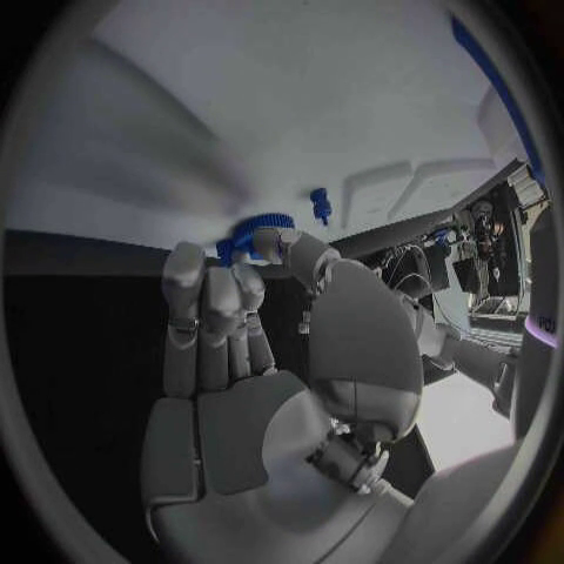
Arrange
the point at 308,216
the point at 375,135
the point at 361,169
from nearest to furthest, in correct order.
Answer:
1. the point at 375,135
2. the point at 361,169
3. the point at 308,216

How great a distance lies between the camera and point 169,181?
0.06m

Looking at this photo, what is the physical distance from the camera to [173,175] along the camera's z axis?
0.06 meters

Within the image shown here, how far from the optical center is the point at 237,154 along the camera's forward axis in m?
0.06

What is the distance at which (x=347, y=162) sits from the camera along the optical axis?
0.269 ft

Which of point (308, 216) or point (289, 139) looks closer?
point (289, 139)

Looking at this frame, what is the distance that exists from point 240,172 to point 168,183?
3.9cm

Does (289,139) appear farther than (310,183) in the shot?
No

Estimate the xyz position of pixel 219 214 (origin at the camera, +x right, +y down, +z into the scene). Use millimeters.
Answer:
(-43, -40, 109)

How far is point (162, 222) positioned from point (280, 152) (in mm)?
88

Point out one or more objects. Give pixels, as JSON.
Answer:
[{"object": "blue gear", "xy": [249, 230]}]

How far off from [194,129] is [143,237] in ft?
0.31

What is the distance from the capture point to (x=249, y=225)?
12.6cm

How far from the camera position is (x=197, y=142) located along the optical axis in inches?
2.02

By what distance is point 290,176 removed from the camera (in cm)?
8.9

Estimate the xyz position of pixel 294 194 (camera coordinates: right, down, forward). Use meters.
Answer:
(0.012, -0.051, 0.109)

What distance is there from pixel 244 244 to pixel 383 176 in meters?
0.12

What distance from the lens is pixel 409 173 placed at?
0.273 feet
